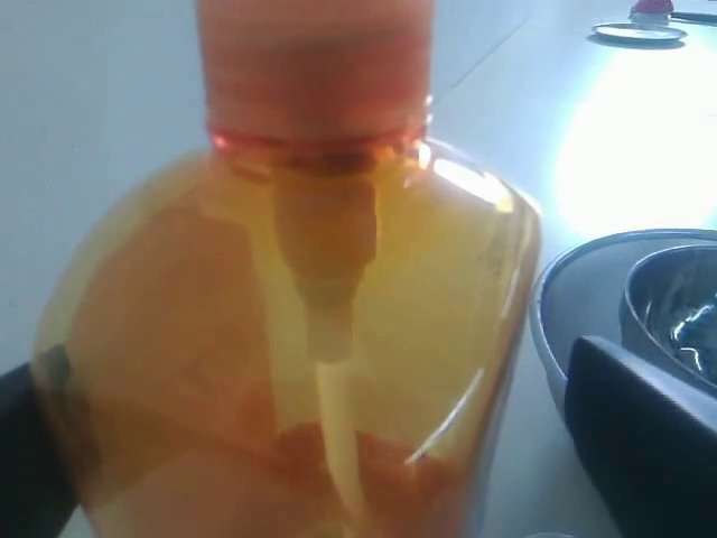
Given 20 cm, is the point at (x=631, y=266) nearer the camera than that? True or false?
False.
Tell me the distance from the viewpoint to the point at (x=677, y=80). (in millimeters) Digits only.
900
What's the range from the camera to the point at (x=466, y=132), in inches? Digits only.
27.8
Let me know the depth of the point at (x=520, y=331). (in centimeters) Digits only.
36.0
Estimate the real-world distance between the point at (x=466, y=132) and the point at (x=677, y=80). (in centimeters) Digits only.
44.1
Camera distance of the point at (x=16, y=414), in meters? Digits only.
0.084
